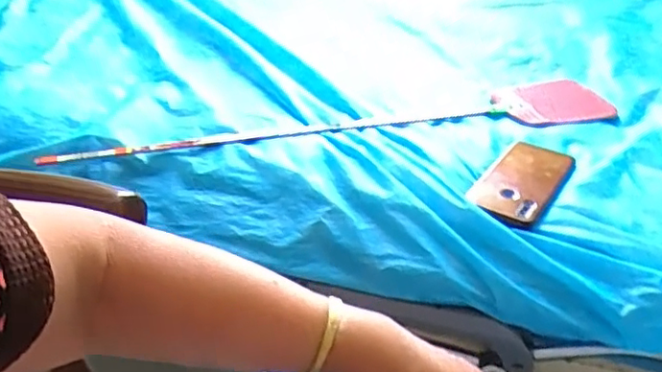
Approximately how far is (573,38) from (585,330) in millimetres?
621

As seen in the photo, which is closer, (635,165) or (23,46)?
(635,165)

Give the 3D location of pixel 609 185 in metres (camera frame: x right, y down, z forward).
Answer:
(0.309, -0.001, 0.656)

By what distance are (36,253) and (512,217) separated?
1.581 feet

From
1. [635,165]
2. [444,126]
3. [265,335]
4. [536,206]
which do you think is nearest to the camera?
[265,335]

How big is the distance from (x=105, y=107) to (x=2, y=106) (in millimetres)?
130

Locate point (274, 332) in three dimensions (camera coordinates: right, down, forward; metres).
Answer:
(-0.033, 0.086, 0.347)

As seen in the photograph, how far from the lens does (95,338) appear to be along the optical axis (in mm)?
334

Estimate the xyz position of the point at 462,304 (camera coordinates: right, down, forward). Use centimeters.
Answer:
(12.9, 11.6, 57.9)

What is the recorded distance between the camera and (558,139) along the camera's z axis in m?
0.749

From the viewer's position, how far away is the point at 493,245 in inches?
23.85

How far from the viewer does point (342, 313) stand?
37.7 cm

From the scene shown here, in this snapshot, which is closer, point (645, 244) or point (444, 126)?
point (645, 244)

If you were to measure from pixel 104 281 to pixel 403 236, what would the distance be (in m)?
0.355

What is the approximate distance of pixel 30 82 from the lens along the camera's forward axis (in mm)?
851

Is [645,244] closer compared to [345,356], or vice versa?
[345,356]

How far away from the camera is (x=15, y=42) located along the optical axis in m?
0.997

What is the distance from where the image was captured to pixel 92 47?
0.969m

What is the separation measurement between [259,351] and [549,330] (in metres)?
0.333

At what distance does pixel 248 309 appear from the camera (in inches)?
13.61

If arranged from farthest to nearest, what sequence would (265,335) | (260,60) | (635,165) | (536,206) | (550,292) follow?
(260,60), (635,165), (536,206), (550,292), (265,335)

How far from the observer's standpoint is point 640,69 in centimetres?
90.7

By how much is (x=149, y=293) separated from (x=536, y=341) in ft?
1.344
